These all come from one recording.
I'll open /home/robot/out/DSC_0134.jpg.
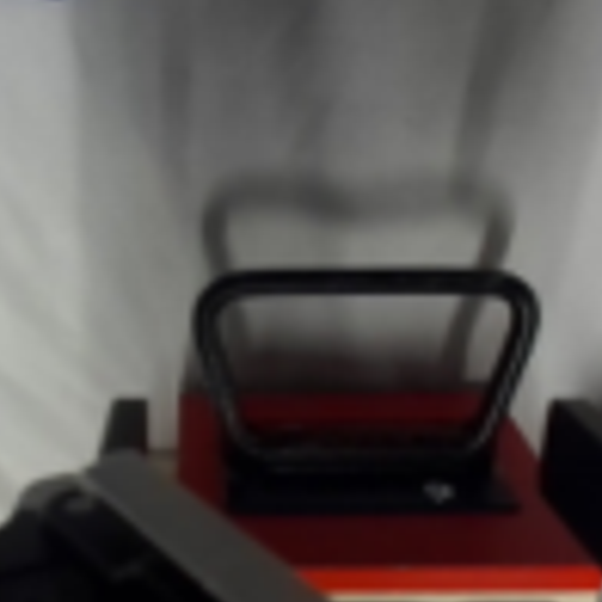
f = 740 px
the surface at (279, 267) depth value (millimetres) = 255
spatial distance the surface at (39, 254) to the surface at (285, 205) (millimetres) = 84
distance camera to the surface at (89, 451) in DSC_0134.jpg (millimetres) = 282
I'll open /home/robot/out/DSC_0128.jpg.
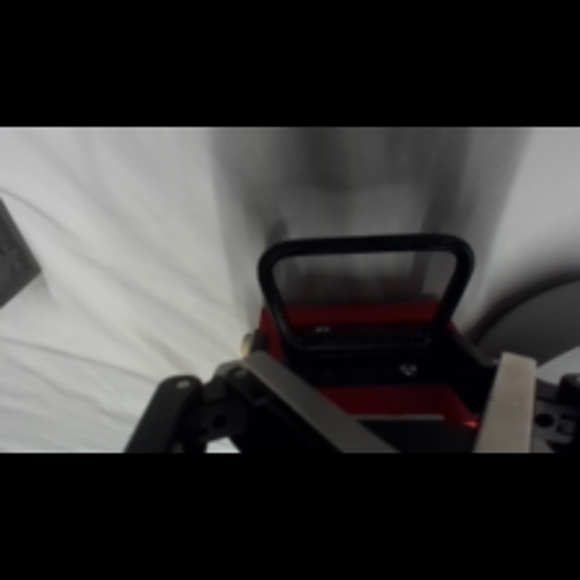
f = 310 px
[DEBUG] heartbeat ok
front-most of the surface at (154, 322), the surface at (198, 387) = surface at (198, 387)
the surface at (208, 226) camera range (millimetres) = 177
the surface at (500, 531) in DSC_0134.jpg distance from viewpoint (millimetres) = 224
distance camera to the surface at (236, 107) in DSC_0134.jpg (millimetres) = 230
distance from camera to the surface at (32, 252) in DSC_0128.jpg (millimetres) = 188
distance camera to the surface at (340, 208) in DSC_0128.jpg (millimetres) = 169
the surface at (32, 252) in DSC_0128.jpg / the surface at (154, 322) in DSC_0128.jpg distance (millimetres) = 81
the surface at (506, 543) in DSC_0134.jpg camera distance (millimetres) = 220
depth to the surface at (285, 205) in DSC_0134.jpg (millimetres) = 246
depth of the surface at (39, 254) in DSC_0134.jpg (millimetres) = 243
